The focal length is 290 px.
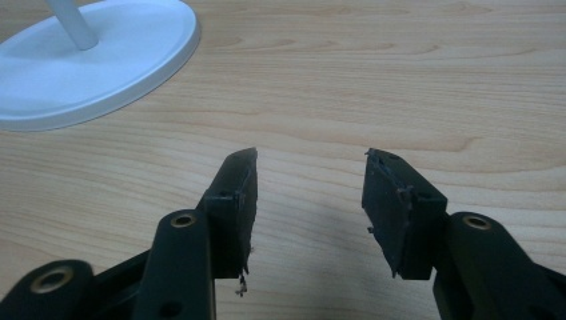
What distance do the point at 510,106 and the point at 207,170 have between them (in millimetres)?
192

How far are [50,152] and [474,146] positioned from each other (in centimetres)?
27.5

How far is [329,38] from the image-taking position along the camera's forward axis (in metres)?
0.25

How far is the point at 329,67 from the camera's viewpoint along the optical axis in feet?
0.74

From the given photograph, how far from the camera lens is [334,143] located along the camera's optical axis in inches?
7.00

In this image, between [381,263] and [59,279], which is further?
[381,263]

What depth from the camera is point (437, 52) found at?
0.22 meters

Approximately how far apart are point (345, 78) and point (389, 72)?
0.107 feet

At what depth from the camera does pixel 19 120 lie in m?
0.21

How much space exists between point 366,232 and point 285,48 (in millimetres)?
176

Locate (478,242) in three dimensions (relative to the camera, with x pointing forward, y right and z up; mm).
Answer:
(61, 41, -17)

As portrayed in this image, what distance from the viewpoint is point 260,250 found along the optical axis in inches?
5.53

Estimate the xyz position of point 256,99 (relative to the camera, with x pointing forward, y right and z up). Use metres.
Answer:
(0.212, -0.019, 0.044)

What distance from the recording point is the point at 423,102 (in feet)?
0.63

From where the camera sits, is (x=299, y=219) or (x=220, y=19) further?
(x=220, y=19)

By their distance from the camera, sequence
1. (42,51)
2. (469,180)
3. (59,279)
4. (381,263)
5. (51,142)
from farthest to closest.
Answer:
(42,51)
(51,142)
(469,180)
(381,263)
(59,279)

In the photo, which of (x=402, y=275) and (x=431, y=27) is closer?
(x=402, y=275)

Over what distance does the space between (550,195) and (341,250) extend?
107 mm

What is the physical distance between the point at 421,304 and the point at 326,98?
13.7cm

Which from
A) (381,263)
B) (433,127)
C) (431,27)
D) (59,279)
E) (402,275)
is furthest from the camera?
(431,27)

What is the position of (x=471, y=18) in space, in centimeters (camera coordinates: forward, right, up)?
(24.7, 16.2, 12.2)

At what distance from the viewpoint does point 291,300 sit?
0.410 feet

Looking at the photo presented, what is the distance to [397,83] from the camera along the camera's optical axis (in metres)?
0.20
